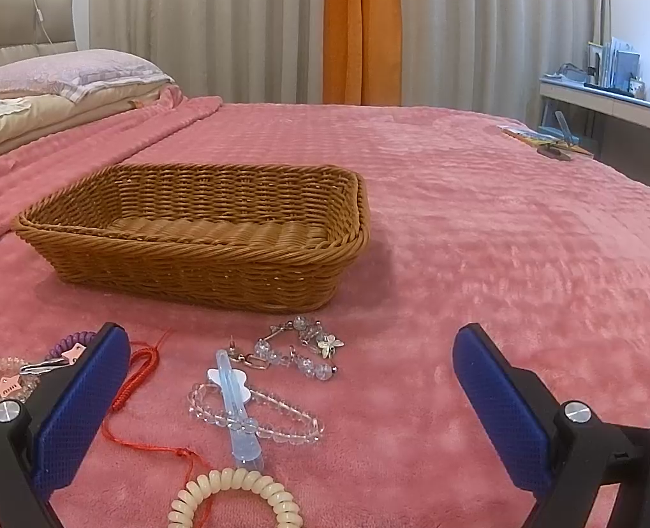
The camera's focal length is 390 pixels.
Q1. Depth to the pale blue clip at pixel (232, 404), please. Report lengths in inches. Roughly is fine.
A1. 7 inches.

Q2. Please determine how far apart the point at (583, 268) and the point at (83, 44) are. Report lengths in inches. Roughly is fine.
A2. 96 inches.

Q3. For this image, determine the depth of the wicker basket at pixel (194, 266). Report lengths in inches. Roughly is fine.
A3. 10 inches.

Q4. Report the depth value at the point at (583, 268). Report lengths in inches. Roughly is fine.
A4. 13 inches.

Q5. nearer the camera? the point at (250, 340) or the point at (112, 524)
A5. The point at (112, 524).

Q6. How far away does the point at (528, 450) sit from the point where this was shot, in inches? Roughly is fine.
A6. 3 inches.

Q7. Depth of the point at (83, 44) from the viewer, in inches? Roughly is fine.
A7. 66 inches.

